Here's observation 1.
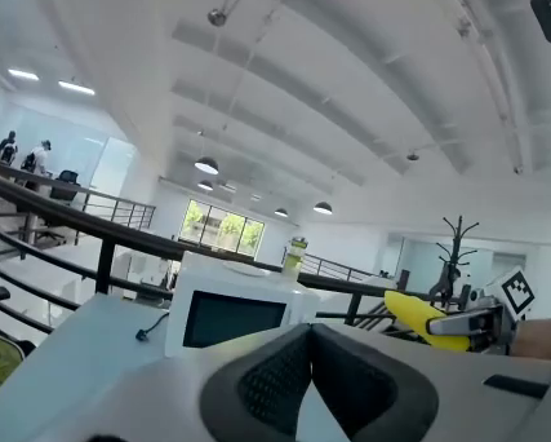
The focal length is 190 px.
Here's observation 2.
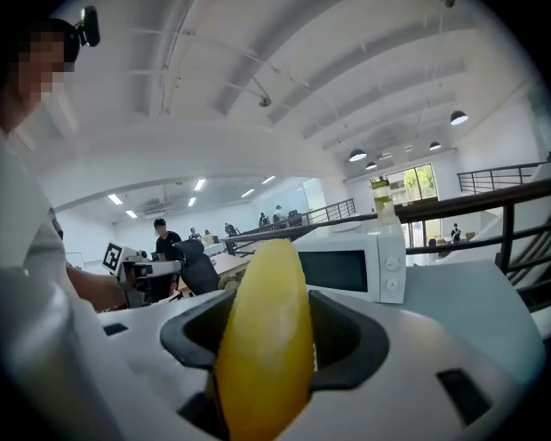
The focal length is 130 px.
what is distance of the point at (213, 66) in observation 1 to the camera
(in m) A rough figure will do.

3.1 metres

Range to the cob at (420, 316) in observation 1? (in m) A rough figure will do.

0.2 metres

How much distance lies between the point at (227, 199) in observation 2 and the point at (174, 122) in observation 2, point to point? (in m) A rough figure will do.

4.9 metres

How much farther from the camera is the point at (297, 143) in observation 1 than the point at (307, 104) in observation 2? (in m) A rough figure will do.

2.0 metres

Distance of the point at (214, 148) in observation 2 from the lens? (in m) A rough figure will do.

2.3 metres

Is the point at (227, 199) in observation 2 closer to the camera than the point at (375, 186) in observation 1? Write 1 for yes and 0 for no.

0

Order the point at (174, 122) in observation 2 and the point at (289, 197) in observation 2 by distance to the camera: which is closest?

the point at (174, 122) in observation 2

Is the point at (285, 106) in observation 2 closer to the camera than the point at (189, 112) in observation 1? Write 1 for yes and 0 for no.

1

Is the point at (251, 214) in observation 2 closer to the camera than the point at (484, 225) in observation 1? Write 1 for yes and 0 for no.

0

